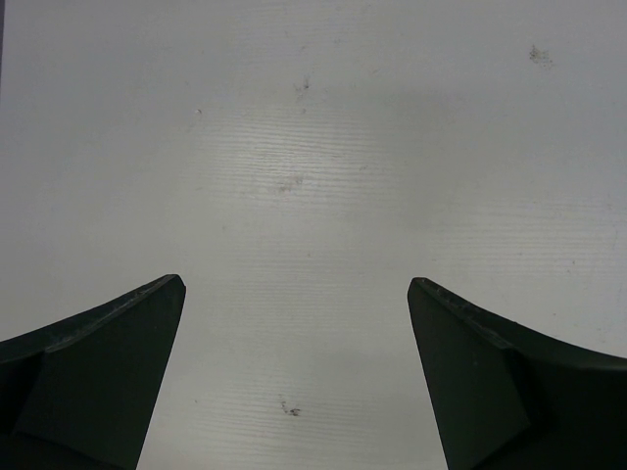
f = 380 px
Question: Find the depth of the surface at (24, 409). [millimetres] Number only.
Answer: 68

Question: Checking: how far is the surface at (272, 258) from my camera right now in millimetres? Number only.
Answer: 322

Question: Distance from camera to the surface at (28, 113): does it exceed 100 mm?
Answer: Yes

Question: The surface at (381, 436): how much farther than the surface at (126, 419) in millimetres? Number only.
Answer: 202

Question: How far away does the surface at (372, 295) sit from the point where this was shot in millimetres? Number only.
Answer: 313

Question: Guess how far the surface at (206, 90) is from the lens. [millimetres] Number only.
Answer: 334

